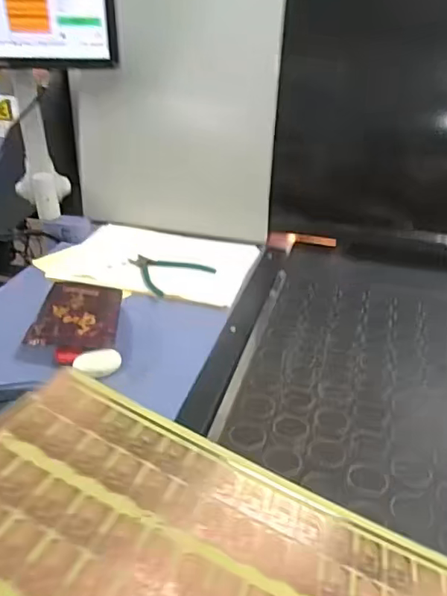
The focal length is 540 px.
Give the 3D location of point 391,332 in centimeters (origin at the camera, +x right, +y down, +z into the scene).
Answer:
(25.0, 5.4, 80.1)

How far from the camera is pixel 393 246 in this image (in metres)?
1.005

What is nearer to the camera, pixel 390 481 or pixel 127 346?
pixel 390 481

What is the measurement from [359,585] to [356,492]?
136 mm

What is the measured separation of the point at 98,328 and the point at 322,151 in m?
0.536

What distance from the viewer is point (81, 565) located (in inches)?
12.60

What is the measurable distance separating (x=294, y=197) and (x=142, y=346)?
427 mm

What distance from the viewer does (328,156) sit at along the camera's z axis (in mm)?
1024

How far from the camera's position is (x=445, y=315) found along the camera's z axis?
84.9cm

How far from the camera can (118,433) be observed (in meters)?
0.441

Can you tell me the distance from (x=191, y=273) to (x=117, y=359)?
0.243 metres

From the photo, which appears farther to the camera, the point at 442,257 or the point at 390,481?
the point at 442,257

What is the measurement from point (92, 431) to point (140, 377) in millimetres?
298

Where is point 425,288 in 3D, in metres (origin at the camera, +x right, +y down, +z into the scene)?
(0.341, -0.013, 0.919)

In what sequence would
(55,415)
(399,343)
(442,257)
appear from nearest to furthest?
(55,415) < (399,343) < (442,257)

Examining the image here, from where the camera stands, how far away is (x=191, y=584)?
33.8 centimetres

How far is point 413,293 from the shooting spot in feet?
2.972

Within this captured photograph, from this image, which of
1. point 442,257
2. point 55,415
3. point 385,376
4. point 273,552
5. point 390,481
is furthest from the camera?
point 442,257

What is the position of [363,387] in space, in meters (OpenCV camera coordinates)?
(0.180, 0.116, 0.681)

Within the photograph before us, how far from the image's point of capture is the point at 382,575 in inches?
16.00

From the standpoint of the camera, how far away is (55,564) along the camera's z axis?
1.029ft

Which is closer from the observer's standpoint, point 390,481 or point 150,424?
point 150,424

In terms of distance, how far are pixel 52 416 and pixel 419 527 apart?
348 mm
